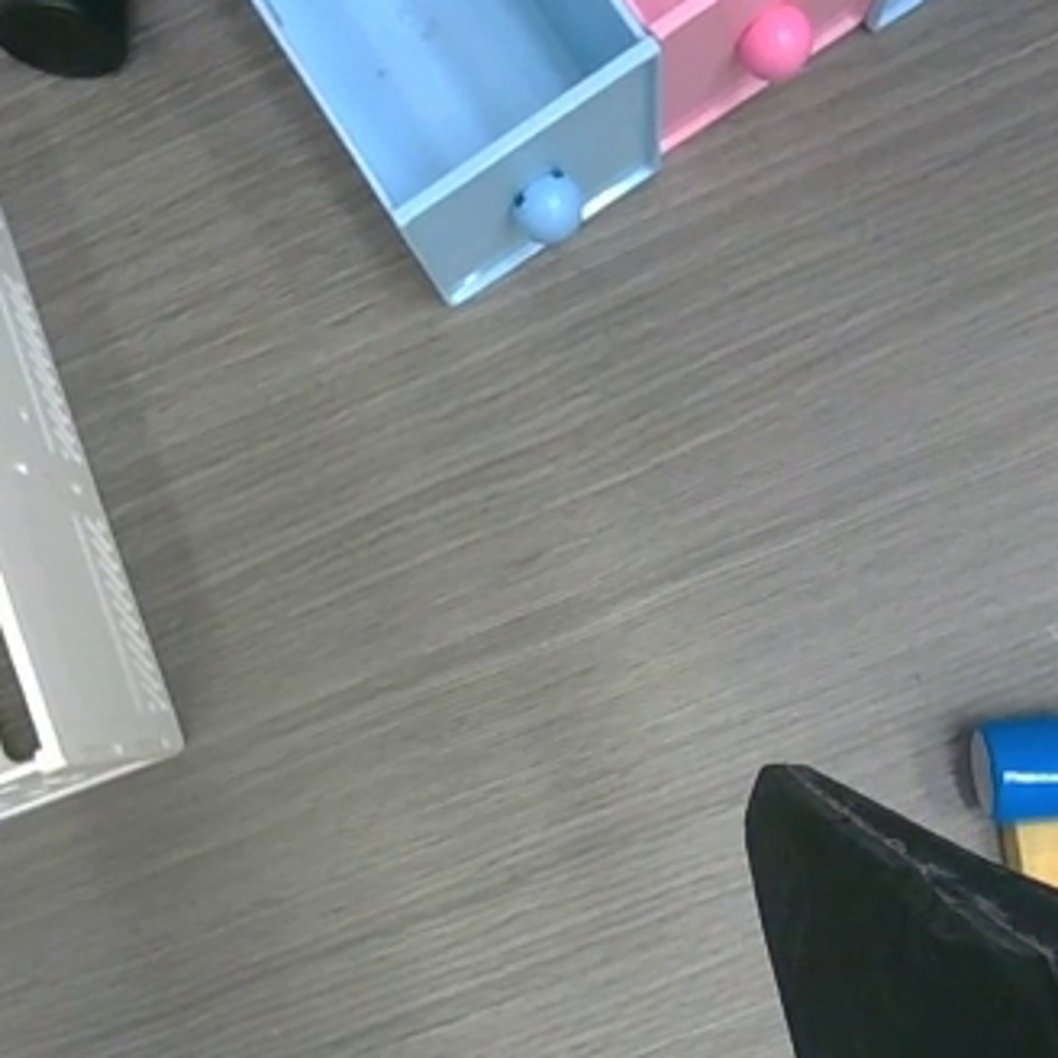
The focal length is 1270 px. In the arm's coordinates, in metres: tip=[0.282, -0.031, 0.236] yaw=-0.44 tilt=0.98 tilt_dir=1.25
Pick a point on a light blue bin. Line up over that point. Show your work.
Light blue bin: pixel (466, 49)
Going straight down, the gripper lands at: (517, 755)
Error right in the picture: about -0.014 m
Error up in the picture: about 0.212 m
Picture right, in the arm's axes = (cos(yaw), sin(yaw)) = (cos(-0.44), sin(-0.44)) = (0.905, -0.426)
Picture up, in the arm's axes = (-sin(yaw), cos(yaw)) = (0.426, 0.905)
Move = error right * picture right + error up * picture up = -0.014 * (0.905, -0.426) + 0.212 * (0.426, 0.905) = (0.078, 0.198) m
Goal = tip + move = (0.282, -0.031) + (0.078, 0.198) = (0.360, 0.167) m
Length of the move = sqrt(0.078^2 + 0.198^2) = 0.213 m
Lined up before the move (within 0.02 m)? 0.213 >= 0.02, so no
